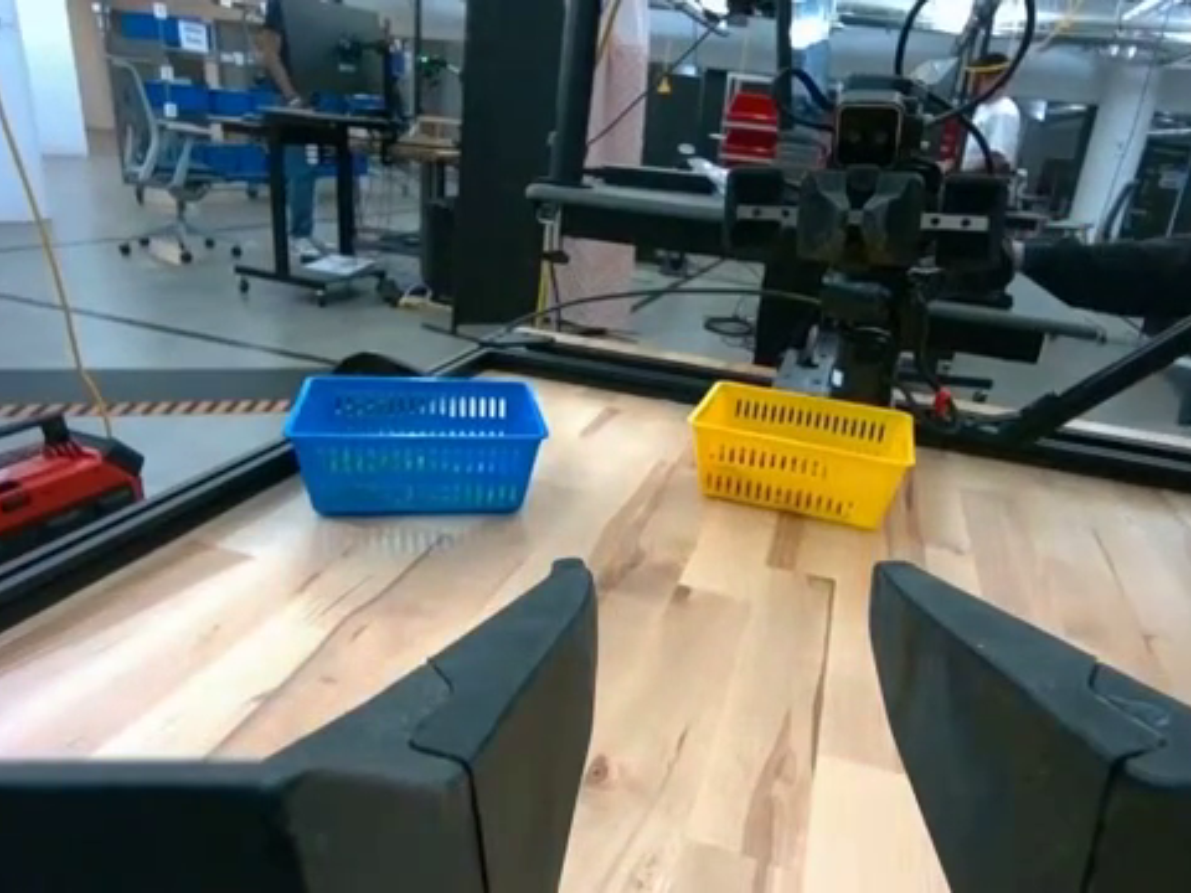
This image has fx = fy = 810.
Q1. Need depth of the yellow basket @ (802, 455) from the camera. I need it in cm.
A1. 53.4 cm.

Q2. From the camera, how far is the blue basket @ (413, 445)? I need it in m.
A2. 0.471 m.

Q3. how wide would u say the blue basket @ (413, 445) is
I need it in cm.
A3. 13.8 cm.

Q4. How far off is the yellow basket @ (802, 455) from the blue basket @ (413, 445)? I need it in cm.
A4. 24.7 cm.

